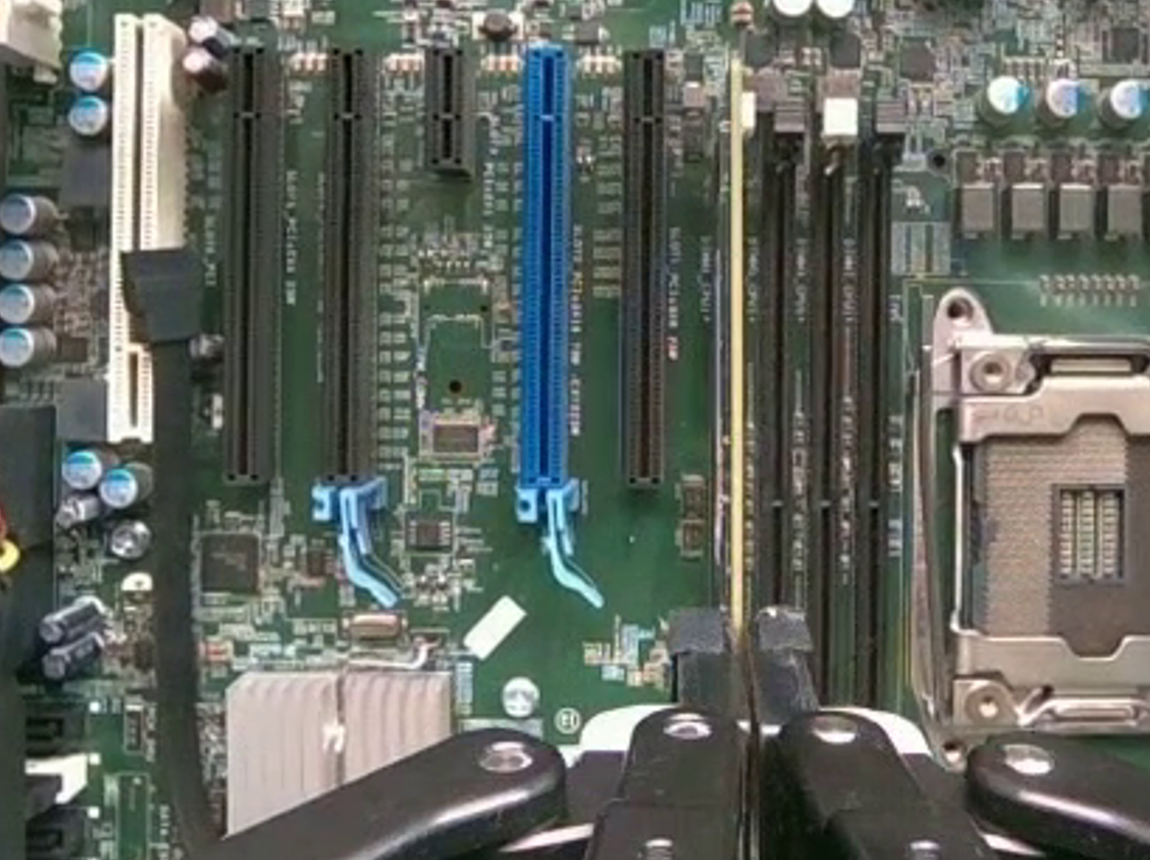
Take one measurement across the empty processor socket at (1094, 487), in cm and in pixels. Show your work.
True span ≈ 8.3 cm
Endpoints: (1091, 730), (1096, 340)
Span in pixels = √((1096 − 1091)² + (730 − 340)²) = 390 px
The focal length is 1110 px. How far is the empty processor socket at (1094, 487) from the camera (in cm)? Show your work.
Depth = focal length × true span ÷ span in pixels = 1110 × 8.3 ÷ 390 = 23.6 cm
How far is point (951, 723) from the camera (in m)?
0.233
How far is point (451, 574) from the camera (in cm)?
23.5
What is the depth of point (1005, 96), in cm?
23.2
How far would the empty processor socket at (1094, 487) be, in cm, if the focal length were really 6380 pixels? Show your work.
Depth = focal length × true span ÷ span in pixels = 6380 × 8.3 ÷ 390 = 135.8 cm
